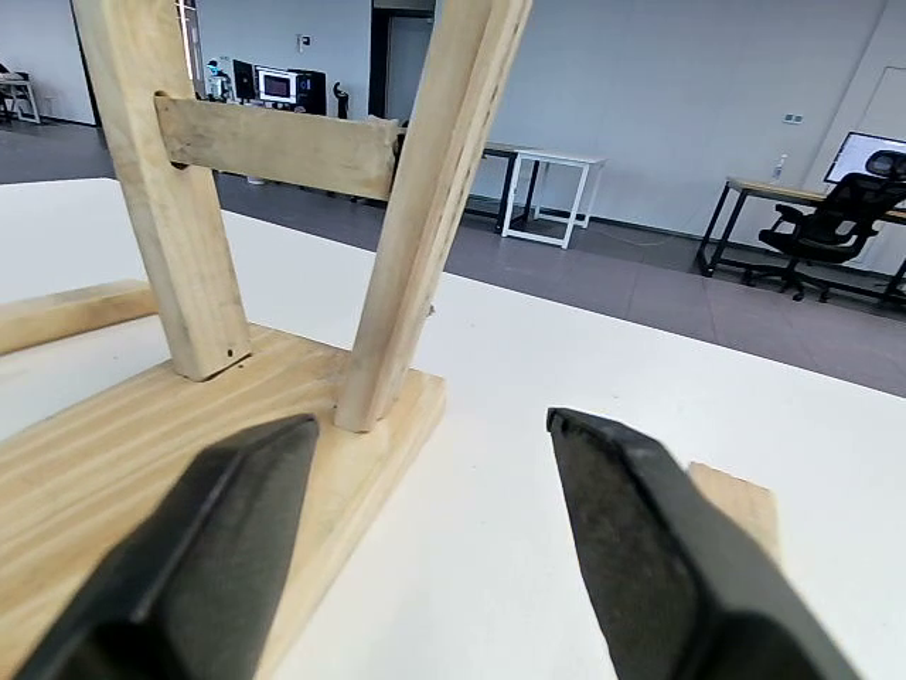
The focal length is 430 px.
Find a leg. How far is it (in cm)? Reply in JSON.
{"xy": [479, 31], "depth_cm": 12.8}
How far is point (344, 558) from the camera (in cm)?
16.5
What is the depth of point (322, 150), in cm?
15.9
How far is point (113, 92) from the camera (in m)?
0.158
